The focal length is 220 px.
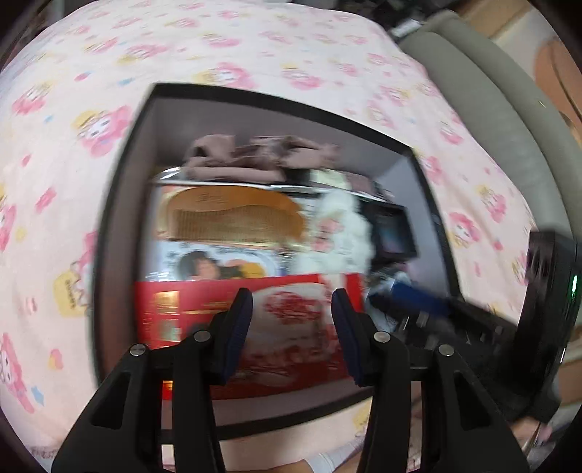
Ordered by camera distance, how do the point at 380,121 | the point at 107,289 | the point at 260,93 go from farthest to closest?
the point at 380,121 > the point at 260,93 > the point at 107,289

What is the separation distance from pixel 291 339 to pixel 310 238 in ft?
0.27

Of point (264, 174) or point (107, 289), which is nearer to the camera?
point (107, 289)

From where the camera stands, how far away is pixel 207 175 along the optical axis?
18.2cm

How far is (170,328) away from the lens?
4.91 inches

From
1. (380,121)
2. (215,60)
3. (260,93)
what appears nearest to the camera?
(260,93)

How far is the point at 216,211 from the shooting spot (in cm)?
17.4

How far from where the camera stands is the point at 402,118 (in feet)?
1.47

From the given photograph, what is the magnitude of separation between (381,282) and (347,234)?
0.07 meters

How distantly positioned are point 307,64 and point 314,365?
0.54 meters

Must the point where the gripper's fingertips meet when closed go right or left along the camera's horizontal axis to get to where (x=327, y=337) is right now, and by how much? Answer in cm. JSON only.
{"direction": "right", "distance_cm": 2.9}

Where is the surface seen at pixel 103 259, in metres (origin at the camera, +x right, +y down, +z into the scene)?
(-0.098, 0.011, 0.088)

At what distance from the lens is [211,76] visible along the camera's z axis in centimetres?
27.2

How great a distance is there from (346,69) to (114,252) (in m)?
0.62

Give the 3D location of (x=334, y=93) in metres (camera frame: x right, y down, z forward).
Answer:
(0.091, -0.293, 0.379)

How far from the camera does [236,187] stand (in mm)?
185

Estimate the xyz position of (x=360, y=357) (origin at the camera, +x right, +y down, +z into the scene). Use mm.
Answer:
(25, 42, 69)

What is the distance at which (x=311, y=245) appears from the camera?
17.6cm

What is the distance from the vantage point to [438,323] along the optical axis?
13.7 centimetres

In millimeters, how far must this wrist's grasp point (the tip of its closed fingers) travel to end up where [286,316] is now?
29

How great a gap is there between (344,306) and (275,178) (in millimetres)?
141

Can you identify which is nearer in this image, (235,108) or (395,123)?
(235,108)

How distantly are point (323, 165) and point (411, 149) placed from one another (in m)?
0.12

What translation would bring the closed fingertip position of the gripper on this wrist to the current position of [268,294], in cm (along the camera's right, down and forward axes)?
(-1.5, 0.4, 2.1)

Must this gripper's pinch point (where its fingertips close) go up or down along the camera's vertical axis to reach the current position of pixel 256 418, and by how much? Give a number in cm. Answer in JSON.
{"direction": "down", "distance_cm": 6.3}

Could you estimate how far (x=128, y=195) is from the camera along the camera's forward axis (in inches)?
4.87

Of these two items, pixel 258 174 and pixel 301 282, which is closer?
pixel 301 282
